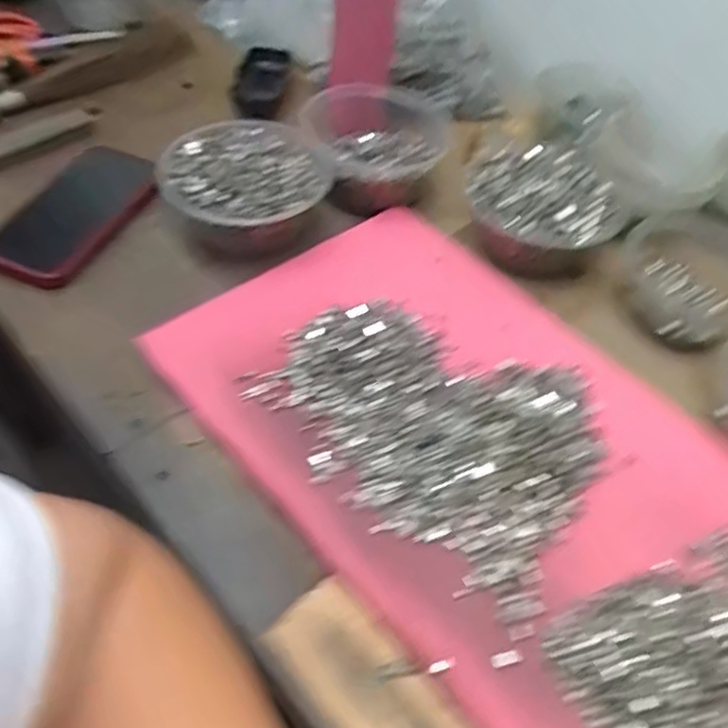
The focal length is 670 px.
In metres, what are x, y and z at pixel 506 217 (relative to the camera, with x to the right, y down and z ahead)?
(0.119, -0.122, 0.558)

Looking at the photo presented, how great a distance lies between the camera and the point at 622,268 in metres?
0.577

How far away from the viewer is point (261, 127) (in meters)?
0.579

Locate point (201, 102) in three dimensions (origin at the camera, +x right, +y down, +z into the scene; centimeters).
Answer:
(-18.5, -29.8, 76.2)

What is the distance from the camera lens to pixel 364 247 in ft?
1.859

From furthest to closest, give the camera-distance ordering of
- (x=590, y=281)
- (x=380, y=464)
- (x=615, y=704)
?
1. (x=590, y=281)
2. (x=380, y=464)
3. (x=615, y=704)

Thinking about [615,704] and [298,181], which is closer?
[615,704]

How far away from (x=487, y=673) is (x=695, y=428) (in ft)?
0.795

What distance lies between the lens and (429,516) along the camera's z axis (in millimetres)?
417

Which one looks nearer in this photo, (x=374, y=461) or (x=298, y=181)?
(x=374, y=461)

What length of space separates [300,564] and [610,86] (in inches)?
24.28

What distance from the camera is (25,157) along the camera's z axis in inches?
23.84

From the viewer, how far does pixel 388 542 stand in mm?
409

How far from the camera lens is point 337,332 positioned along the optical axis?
1.620 ft

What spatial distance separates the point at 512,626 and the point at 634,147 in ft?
1.551

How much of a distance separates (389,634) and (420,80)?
0.552 m

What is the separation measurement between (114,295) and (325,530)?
28.2 centimetres

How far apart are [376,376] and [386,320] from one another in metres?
0.049

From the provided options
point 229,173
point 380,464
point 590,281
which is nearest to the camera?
point 380,464

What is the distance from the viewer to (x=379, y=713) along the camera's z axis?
14.23 inches

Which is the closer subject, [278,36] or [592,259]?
[592,259]

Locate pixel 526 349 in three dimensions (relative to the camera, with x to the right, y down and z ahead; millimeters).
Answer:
(135, -12, 556)

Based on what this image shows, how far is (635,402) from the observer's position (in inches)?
19.36
